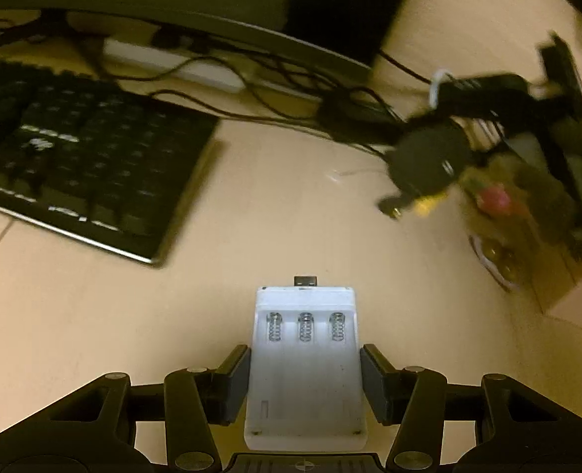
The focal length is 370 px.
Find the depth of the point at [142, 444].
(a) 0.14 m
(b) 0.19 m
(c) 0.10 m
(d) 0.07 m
a

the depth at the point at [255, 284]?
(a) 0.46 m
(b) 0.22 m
b

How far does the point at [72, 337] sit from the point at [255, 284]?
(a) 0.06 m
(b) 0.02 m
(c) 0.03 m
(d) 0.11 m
d

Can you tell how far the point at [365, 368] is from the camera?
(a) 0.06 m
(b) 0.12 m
b

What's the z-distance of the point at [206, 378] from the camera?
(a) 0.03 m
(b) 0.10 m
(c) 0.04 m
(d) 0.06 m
b

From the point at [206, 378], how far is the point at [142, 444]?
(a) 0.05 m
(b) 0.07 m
b

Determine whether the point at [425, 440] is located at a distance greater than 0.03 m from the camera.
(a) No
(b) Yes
b

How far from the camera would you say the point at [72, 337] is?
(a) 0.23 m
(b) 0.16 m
b

